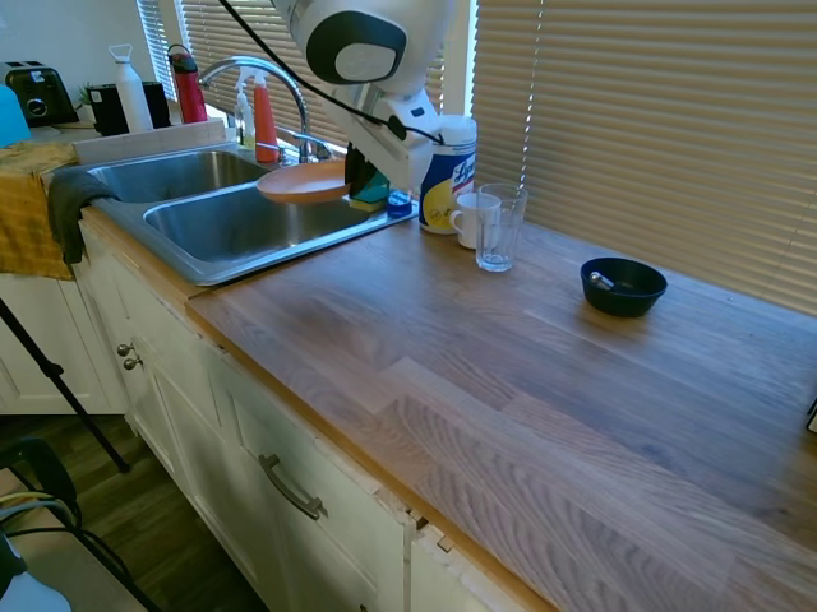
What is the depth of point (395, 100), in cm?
61.9
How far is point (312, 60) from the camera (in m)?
0.528
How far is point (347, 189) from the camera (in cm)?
79.3
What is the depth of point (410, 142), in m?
0.627
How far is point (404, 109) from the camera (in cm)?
62.7
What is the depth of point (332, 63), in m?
0.523
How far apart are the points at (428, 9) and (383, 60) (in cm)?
7.0
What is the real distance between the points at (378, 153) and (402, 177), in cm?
5.1
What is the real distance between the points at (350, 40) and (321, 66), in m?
0.044
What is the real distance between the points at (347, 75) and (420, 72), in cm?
10.4
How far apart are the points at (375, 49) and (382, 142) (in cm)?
16.4
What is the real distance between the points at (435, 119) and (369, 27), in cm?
16.7
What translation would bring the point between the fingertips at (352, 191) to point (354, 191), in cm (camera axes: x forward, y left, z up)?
-2.1, -0.4, -0.5
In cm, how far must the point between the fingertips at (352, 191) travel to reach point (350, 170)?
4.6
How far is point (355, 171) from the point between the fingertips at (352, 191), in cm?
4.7
